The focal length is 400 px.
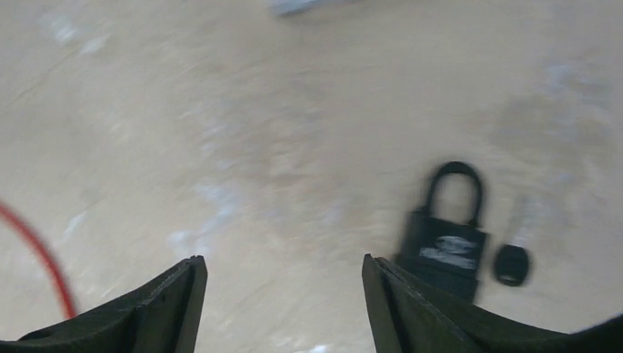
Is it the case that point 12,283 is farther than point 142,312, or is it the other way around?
point 12,283

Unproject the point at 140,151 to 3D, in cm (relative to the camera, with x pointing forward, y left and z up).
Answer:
(26.4, 11.7, 1.7)

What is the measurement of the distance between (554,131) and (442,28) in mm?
107

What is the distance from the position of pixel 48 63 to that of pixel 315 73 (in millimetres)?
182

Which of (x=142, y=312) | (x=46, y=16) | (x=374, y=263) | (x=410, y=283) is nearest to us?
(x=142, y=312)

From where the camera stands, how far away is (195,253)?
269mm

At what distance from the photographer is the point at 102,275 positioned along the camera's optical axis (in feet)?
0.865

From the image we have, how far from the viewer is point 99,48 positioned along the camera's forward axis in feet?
0.853

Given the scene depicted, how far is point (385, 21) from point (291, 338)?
0.753 ft

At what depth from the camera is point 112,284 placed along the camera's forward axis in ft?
0.868

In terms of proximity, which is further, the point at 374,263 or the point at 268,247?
the point at 268,247

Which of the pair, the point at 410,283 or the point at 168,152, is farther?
the point at 168,152

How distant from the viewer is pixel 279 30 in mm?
270

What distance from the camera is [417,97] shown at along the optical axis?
10.98 inches

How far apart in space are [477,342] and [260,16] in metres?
0.254

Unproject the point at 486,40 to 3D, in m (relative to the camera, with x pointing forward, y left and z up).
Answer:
(0.282, -0.123, 0.095)

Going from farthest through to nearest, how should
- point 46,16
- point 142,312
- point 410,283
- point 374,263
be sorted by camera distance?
point 46,16, point 374,263, point 410,283, point 142,312

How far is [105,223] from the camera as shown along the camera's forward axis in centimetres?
26.3

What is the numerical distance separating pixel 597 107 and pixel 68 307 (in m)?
0.397

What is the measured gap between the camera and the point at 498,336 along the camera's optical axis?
0.067 metres

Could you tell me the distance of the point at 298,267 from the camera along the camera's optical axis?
0.275 meters

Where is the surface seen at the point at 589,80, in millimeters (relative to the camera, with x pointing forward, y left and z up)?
(289, -198, 68)

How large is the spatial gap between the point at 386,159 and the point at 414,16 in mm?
102
